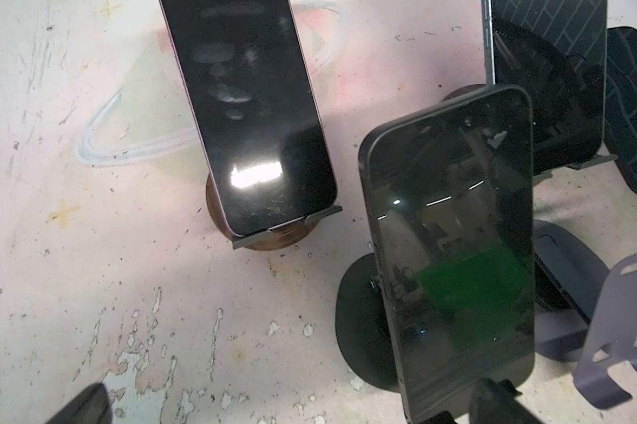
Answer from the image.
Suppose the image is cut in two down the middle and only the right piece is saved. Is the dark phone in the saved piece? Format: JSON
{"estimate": "yes"}
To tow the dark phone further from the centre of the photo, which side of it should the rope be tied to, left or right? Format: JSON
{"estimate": "right"}
